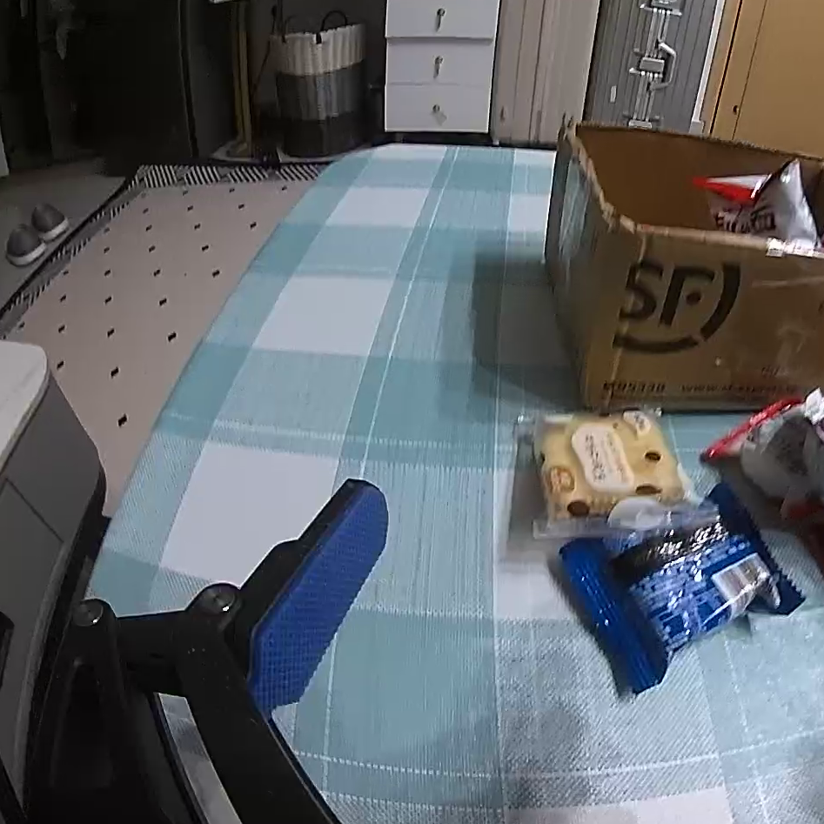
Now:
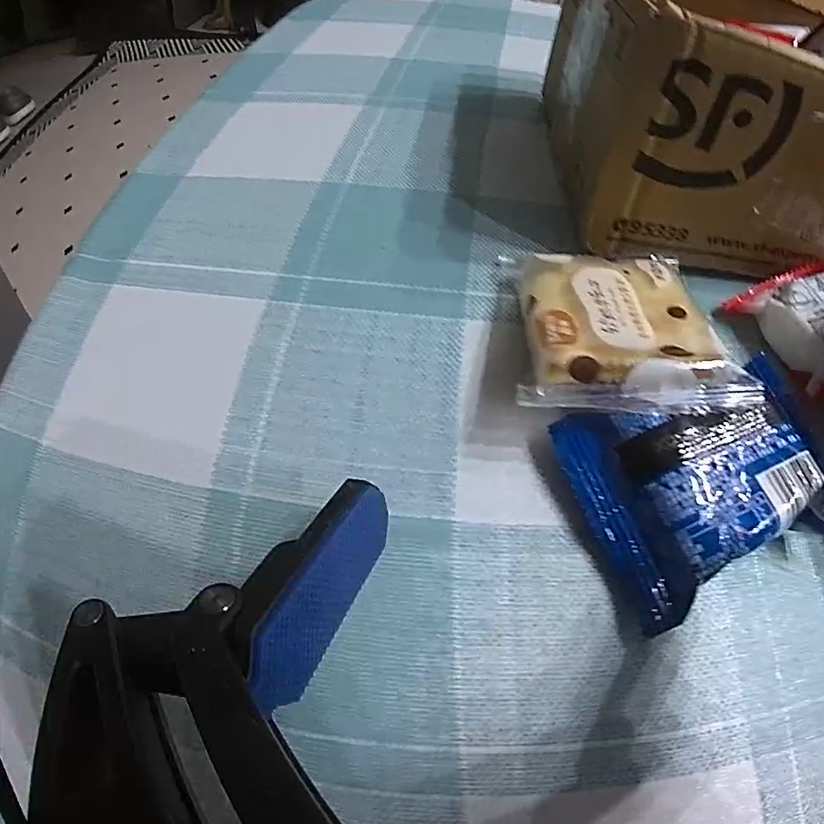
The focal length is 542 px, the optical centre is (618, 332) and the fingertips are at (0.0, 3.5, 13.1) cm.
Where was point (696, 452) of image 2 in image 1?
[665, 561]
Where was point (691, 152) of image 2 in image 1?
[657, 328]
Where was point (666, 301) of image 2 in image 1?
[645, 447]
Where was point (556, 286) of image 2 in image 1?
[559, 444]
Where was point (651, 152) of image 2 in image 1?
[625, 332]
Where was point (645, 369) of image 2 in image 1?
[624, 505]
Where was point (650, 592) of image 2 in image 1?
[636, 662]
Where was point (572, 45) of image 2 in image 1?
[562, 222]
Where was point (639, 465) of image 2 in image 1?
[625, 574]
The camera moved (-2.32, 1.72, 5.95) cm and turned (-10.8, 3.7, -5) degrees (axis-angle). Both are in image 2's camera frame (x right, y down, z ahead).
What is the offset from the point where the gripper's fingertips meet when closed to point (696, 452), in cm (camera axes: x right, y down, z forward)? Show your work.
Same point in image 1: (665, 561)
Lens distortion: small
Without the rotation = (665, 561) rotated by (10.8, -3.7, 5) degrees = (614, 449)
Disparity in x = 614 − 696 = -82 px
Pixels from centre = 614 − 618 = -4 px
Depth = (focal length × move right − pixels from centre × move ahead) ÷ disparity = (542 × (-2.32) − (-4) × 5.95) ÷ (-82) = (-1257.44 − (-23.8)) ÷ (-82) = -1233.64 ÷ (-82) = 15.0 cm
Right of the camera = (x − centre x) × depth ÷ focal length = (696 − 618) × 15.0 ÷ 542 = 2.2 cm
Down from the camera = (y − centre y) × depth ÷ focal length = (452 − 332) × 15.0 ÷ 542 = 3.3 cm
From the fingertips = (right, down, depth) − fingertips = (2.2, 3.3, 15.0) − (0.0, 3.5, 13.1) = (2.2, -0.2, 1.9) cm
Between the fingers? no
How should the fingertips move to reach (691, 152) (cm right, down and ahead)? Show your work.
Same point in image 1: (657, 328)
Lens distortion: too large to triangulate
Estimated depth ≈ 18.8 cm
Right of the camera ≈ 2.7 cm
Down from the camera ≈ -6.5 cm
From the fingertips = (right, down, depth) − fingertips = (2.7, -6.5, 18.8) − (0.0, 3.5, 13.1) = (2.7, -10.0, 5.7) cm
Between the fingers? no
